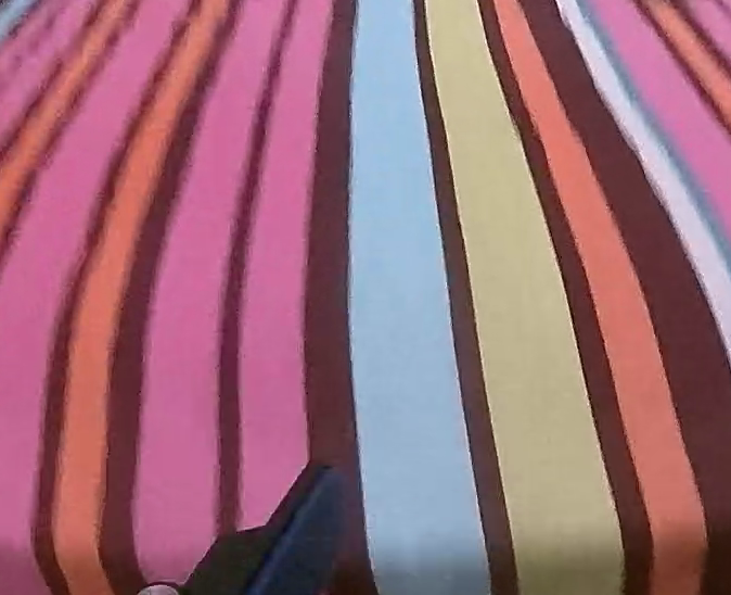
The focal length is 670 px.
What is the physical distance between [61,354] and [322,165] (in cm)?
11.9

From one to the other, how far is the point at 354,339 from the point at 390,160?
0.084 meters

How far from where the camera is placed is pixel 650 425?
17.8cm

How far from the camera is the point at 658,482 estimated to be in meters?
0.169

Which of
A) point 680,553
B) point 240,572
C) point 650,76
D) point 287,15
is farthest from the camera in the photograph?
point 287,15

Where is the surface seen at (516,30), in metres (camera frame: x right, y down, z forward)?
(0.074, -0.142, 0.328)

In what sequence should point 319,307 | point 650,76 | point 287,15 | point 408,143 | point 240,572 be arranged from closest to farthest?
point 240,572
point 319,307
point 408,143
point 650,76
point 287,15

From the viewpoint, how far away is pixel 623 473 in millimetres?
171

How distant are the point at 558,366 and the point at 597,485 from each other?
0.038 metres

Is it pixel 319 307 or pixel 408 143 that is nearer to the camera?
pixel 319 307

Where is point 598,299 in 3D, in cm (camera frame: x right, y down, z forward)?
(7.4, 0.0, 20.4)

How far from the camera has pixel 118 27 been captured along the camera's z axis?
0.355 metres

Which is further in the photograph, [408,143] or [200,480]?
[408,143]

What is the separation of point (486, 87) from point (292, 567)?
0.245 meters

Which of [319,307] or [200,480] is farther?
[319,307]

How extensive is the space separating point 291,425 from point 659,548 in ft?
0.358

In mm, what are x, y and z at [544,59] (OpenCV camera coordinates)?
(84, -118, 306)

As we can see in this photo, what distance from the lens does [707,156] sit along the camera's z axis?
25.2 centimetres

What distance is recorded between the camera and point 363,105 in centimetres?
28.0

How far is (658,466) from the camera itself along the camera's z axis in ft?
0.562

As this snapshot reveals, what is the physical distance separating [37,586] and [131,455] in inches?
2.16

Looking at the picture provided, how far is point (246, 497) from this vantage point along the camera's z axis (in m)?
0.177

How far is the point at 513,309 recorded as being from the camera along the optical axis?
0.204 m
